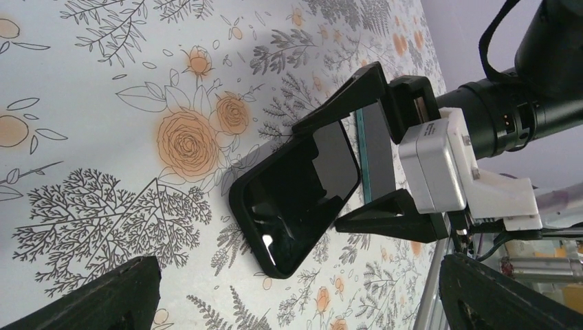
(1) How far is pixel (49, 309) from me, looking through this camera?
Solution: ~6.1cm
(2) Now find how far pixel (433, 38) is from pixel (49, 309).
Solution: ~89.0cm
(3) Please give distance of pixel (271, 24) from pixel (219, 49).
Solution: ~7.2cm
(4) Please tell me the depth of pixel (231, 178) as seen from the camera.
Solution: ~19.2cm
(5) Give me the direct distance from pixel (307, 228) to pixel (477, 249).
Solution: ~60.7cm
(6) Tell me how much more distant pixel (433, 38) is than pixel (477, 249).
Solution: ~10.5cm
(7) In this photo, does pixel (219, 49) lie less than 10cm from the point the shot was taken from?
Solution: no
